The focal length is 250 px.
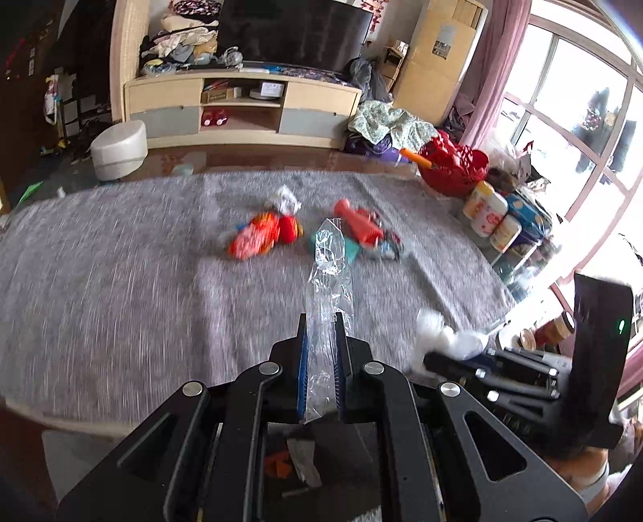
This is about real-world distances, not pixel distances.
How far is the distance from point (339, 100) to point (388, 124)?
0.398 metres

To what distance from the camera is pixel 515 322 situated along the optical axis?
20.18 inches

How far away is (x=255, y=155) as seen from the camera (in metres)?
1.335

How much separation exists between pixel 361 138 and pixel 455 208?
44.94 inches

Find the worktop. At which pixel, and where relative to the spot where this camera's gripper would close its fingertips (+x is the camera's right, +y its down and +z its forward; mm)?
(121, 281), offset (-240, -7, 92)

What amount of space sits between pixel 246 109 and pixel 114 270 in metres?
1.657

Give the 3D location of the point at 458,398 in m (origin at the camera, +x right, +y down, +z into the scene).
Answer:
(0.043, 0.044, 0.060)

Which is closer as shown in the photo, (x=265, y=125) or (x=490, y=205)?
(x=490, y=205)

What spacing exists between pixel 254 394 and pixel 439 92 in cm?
211.3

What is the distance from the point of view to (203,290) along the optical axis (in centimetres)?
25.1

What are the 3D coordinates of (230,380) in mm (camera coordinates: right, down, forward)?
(-84, 111, 195)

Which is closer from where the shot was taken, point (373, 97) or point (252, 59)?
point (252, 59)

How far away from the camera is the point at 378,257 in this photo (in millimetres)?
355

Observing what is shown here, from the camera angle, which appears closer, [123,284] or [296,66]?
[123,284]

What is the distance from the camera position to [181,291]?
0.242 meters

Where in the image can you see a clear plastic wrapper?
[330, 265]

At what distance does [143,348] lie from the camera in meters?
0.186

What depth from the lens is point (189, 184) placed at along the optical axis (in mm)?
370

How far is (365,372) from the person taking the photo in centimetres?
7.6
